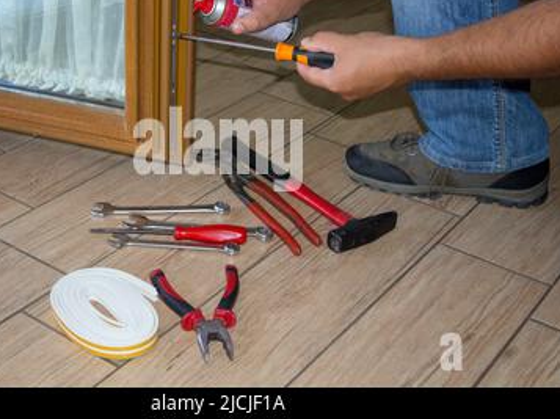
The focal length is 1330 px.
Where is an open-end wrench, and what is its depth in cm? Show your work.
Pixel: (173, 226)
Endpoints: (124, 222), (273, 234)
Size in pixels = √((273 - 124)² + (234 - 222)²) = 149 px
True size ≈ 20.1 cm
Depth = focal length × true size / size in pixels = 1330 × 20.1 / 149 = 179.4 cm
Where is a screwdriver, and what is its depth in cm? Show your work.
Pixel: (192, 234)
Endpoints: (91, 229), (247, 236)
Size in pixels = √((247 - 91)² + (236 - 229)²) = 156 px
True size ≈ 20.6 cm
Depth = focal length × true size / size in pixels = 1330 × 20.6 / 156 = 175.6 cm
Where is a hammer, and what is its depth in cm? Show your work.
Pixel: (301, 192)
Endpoints: (223, 143), (378, 239)
Size in pixels = √((378 - 223)² + (239 - 143)²) = 182 px
True size ≈ 24.5 cm
Depth = focal length × true size / size in pixels = 1330 × 24.5 / 182 = 179.0 cm
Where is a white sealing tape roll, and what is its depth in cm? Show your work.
Pixel: (112, 300)
Endpoints: (54, 287), (156, 335)
Size in pixels = √((156 - 54)² + (335 - 287)²) = 113 px
True size ≈ 13.7 cm
Depth = focal length × true size / size in pixels = 1330 × 13.7 / 113 = 161.2 cm
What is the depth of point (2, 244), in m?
1.76
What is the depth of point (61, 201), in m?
1.86
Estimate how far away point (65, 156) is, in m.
1.98
